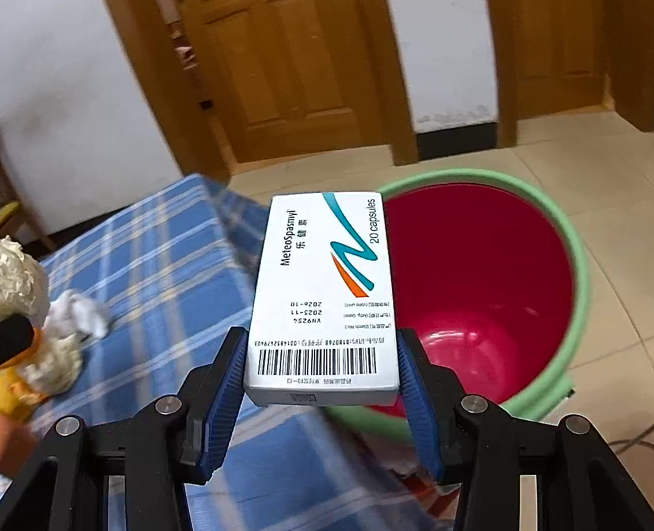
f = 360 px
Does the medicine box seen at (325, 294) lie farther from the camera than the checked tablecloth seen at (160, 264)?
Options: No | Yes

No

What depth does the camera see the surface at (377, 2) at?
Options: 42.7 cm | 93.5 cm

93.5 cm

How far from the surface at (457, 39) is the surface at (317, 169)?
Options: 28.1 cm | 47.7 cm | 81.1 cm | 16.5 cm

81.1 cm

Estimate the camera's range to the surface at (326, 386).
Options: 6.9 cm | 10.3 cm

10.3 cm

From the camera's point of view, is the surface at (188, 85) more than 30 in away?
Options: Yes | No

Yes

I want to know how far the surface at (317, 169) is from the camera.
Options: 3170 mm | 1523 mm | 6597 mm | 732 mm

1523 mm

